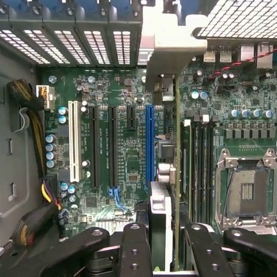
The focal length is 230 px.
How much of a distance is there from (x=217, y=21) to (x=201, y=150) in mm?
132

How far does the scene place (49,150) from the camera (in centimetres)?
24.6

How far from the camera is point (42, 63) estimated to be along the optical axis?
235 millimetres

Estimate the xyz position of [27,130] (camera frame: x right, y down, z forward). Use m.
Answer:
(-0.109, -0.008, 0.227)

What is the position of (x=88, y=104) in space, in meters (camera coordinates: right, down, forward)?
(-0.054, -0.038, 0.252)

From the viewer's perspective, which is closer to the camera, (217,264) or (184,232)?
(217,264)

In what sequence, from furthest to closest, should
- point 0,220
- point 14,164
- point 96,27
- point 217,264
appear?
point 14,164
point 0,220
point 96,27
point 217,264

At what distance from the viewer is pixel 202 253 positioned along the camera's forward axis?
0.083 meters

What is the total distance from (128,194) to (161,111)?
101mm

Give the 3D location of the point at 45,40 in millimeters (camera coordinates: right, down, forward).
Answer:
(-69, -74, 172)

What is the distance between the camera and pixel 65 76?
0.822ft

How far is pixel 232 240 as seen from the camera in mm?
95

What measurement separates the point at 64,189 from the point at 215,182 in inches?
6.69

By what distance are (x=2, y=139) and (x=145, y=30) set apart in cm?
13.9

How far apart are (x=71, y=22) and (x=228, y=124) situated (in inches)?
7.63

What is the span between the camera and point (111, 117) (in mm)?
251

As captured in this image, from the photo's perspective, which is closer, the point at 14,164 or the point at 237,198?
the point at 14,164

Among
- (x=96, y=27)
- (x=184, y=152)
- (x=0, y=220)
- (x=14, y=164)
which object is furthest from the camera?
(x=184, y=152)

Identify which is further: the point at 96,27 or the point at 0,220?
the point at 0,220

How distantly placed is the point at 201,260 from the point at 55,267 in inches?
2.01

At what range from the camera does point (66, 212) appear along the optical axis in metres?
0.257

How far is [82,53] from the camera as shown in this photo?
20.5 cm

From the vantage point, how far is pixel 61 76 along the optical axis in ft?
0.822
